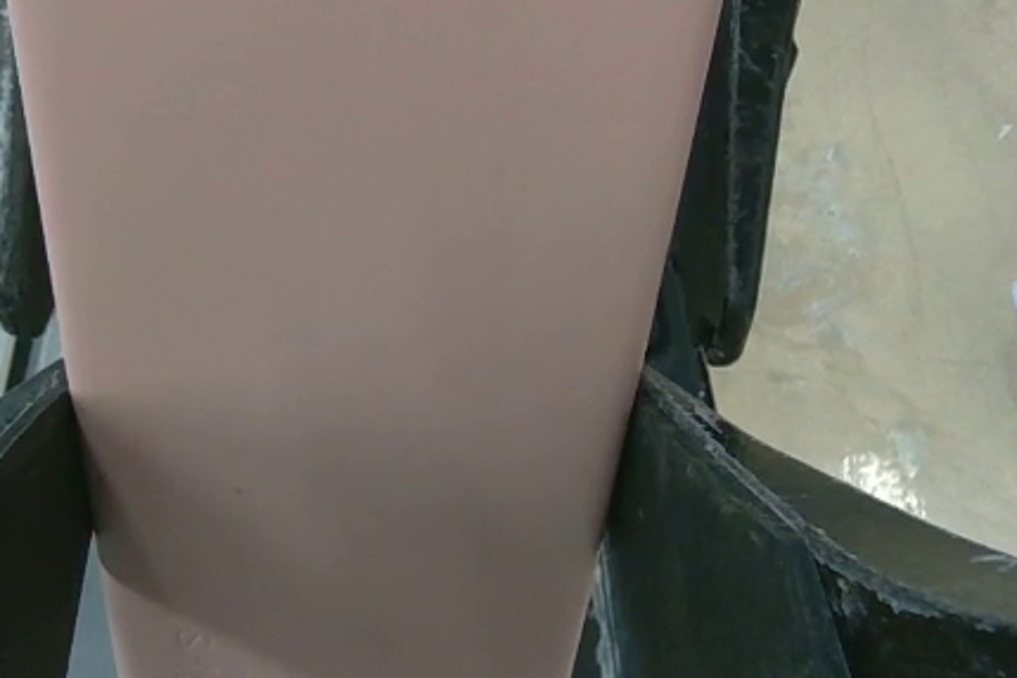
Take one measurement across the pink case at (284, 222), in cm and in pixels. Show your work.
Physical span ≈ 6.8 cm
Endpoints: (46, 222), (669, 222)
Span in pixels = 669 - 46 = 623 px
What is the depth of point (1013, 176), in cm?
40.0
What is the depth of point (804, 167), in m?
0.469
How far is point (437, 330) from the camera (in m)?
0.117
